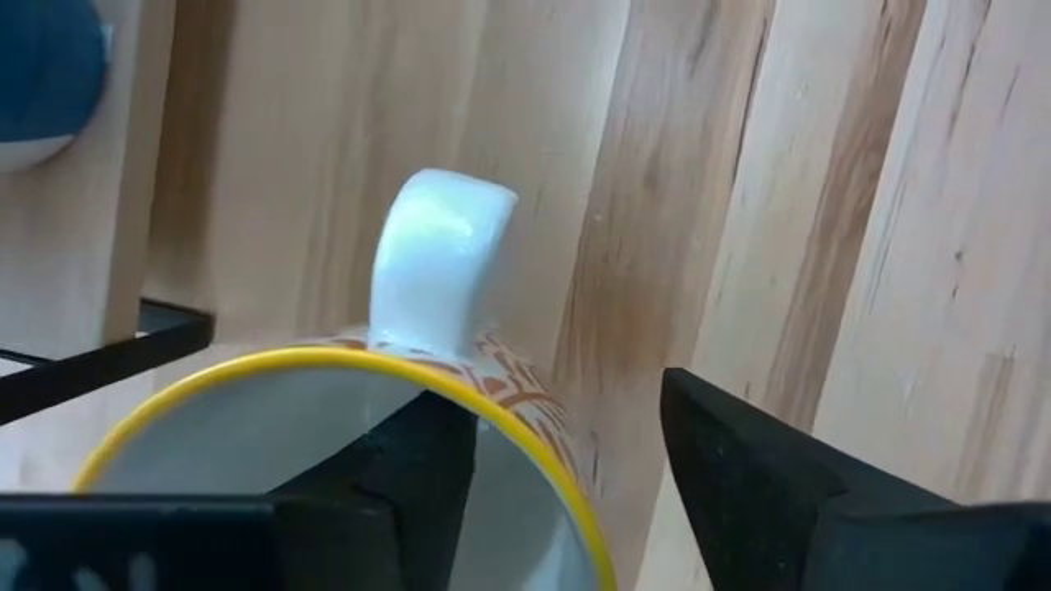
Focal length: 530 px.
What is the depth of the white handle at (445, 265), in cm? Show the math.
Real size ≈ 1.6 cm
Opposite edges: (380, 246), (485, 278)
Size in the image = √((485 − 380)² + (278 − 246)²) = 110 px
Distance from the camera = focal length × real size ÷ size in the image = 530 × 1.6 ÷ 110 = 7.7 cm
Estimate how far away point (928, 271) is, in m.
0.168
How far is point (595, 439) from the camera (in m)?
0.179
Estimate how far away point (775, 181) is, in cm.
16.7
